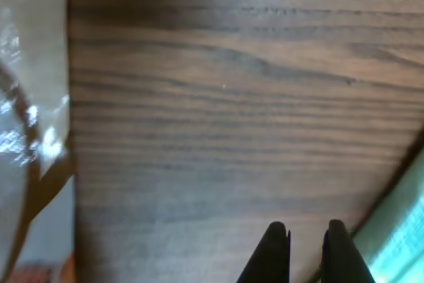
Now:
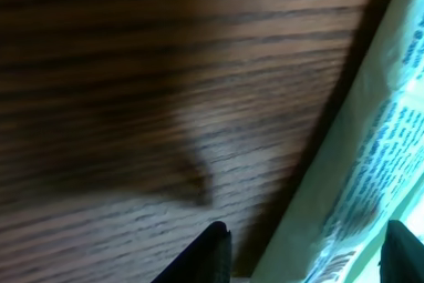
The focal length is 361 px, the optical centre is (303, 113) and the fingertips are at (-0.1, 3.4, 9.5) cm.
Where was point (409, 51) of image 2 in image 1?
out of view
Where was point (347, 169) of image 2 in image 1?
[387, 229]
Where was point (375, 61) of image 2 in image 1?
[413, 174]
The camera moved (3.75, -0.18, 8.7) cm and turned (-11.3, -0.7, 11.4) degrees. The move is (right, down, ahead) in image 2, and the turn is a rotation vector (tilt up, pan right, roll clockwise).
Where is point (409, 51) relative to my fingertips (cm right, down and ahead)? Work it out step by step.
In image 1: out of view, so can't triangulate
Estimated depth ≈ 8.2 cm
Right of the camera = (x - centre x) * depth / focal length = (409 - 303) * 8.2 / 361 = 2.4 cm
Down from the camera = (y - centre y) * depth / focal length = (51 - 113) * 8.2 / 361 = -1.4 cm
Offset = (right, down, depth) - fingertips = (2.4, -1.4, 8.2) - (-0.1, 3.4, 9.5) = (2.5, -4.8, -1.3) cm
Between the fingers? no
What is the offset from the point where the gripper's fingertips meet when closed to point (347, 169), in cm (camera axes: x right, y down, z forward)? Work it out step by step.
In image 1: (387, 229)
Lens distortion: small
With the camera's turn undone = (387, 229) rotated by (11.3, 0.7, -11.4) degrees = (402, 137)
Disparity in x = 402 - 347 = 55 px
Pixels from centre = 402 - 303 = 99 px
Depth = (focal length * move right - pixels from centre * move ahead) / disparity = (361 * 3.75 - 99 * 8.7) / 55 = (1353.75 - 861.3) / 55 = 492.45 / 55 = 9.0 cm
Right of the camera = (x - centre x) * depth / focal length = (347 - 303) * 9.0 / 361 = 1.1 cm
Down from the camera = (y - centre y) * depth / focal length = (169 - 113) * 9.0 / 361 = 1.4 cm
Offset = (right, down, depth) - fingertips = (1.1, 1.4, 9.0) - (-0.1, 3.4, 9.5) = (1.2, -2.0, -0.5) cm
Between the fingers? no
